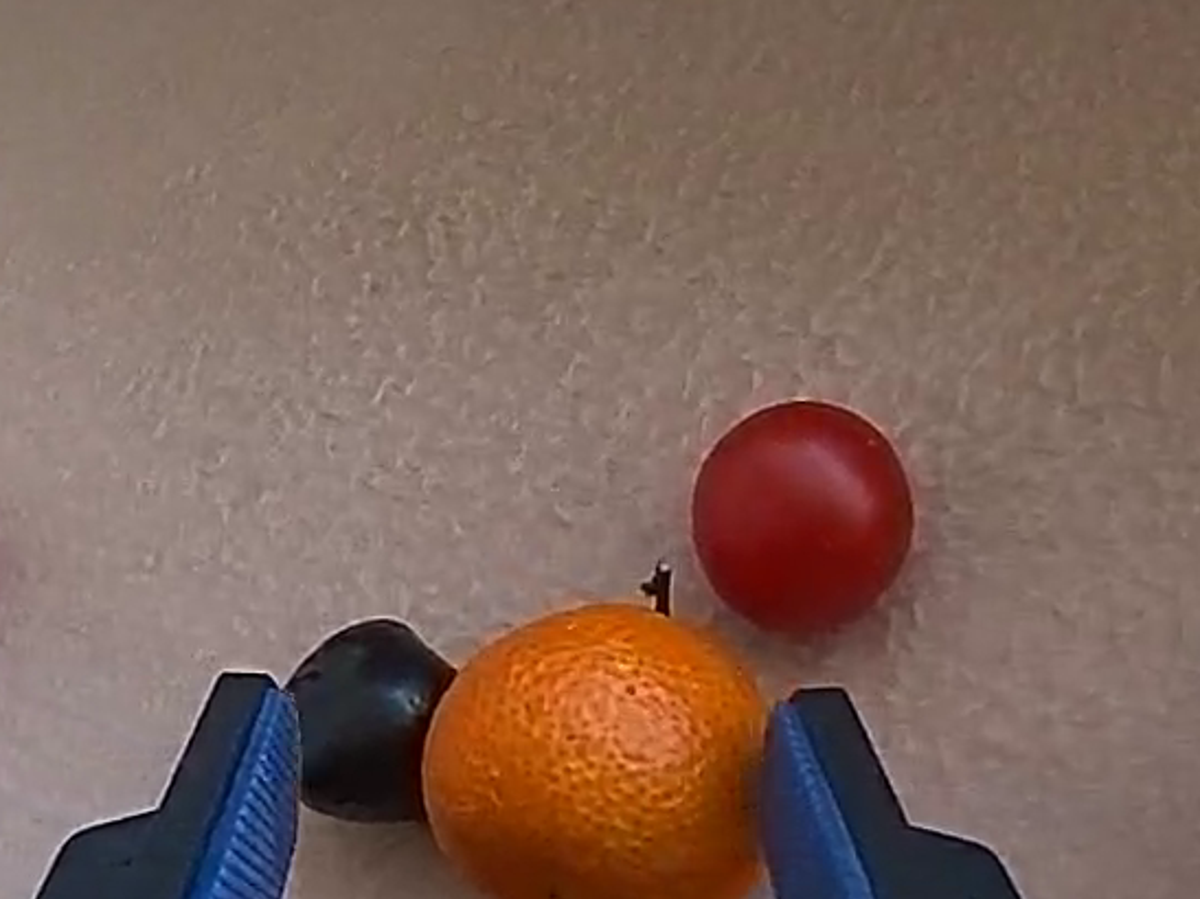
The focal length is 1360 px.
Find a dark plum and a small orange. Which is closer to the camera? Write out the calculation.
Dark plum: pixel (363, 735), depth: about 14.9 cm
Small orange: pixel (597, 775), depth: about 12.1 cm
Comparison: 12.1 < 14.9
Answer: small orange
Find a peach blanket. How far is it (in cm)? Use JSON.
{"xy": [729, 132], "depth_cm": 18.7}
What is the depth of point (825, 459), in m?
0.14
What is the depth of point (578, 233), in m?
0.19
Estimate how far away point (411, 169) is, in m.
0.21
